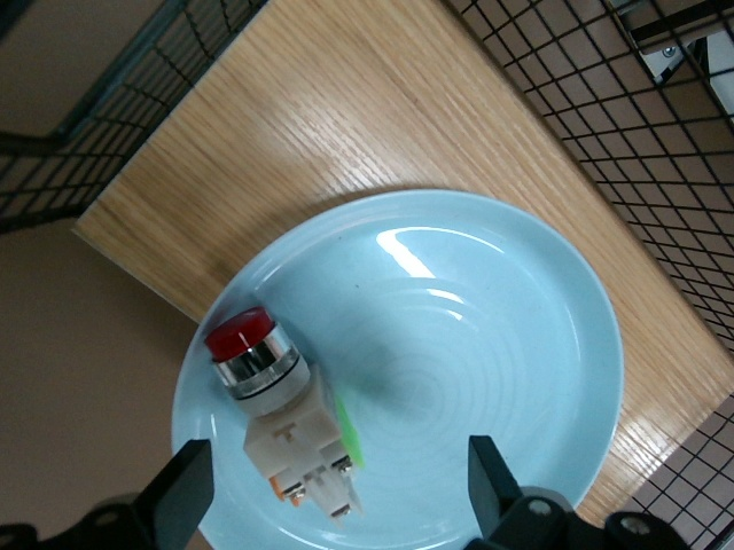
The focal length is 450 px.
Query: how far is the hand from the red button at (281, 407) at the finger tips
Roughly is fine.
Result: Distance is 3 cm.
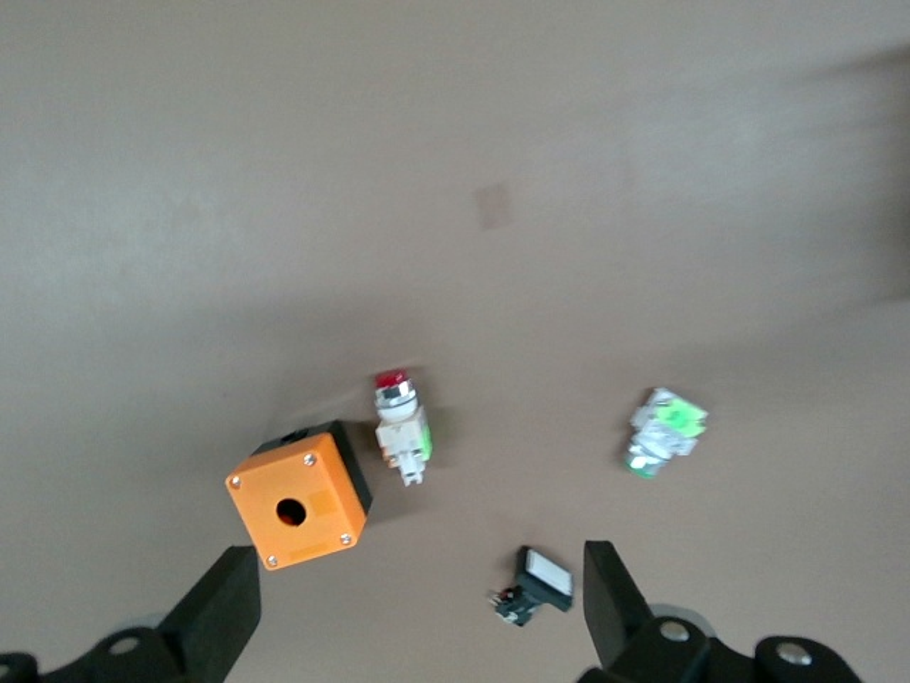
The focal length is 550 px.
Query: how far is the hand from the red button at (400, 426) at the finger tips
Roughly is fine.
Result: Distance is 24 cm.
